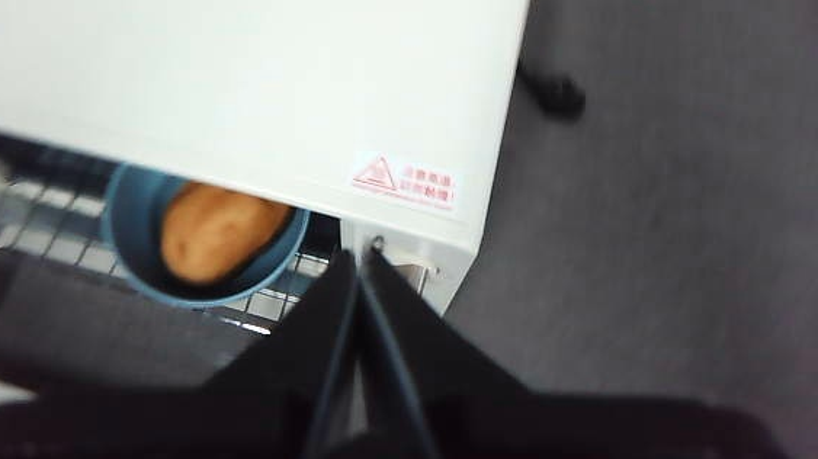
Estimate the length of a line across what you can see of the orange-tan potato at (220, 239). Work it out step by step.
Real size ~ 6.1 cm
Opposite edges: (162, 225), (260, 250)
Apparent size = sqrt((260 - 162)**2 + (250 - 225)**2) = 101 px
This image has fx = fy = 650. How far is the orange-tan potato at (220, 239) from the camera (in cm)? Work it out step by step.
Depth = focal length * real size / apparent size = 650 * 6.1 / 101 = 39.3 cm
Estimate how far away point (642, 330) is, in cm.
49.3
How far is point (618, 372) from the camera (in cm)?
47.9
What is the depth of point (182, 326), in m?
0.489
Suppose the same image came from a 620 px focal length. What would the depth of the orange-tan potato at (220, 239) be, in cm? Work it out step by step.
Depth = focal length * real size / apparent size = 620 * 6.1 / 101 = 37.4 cm
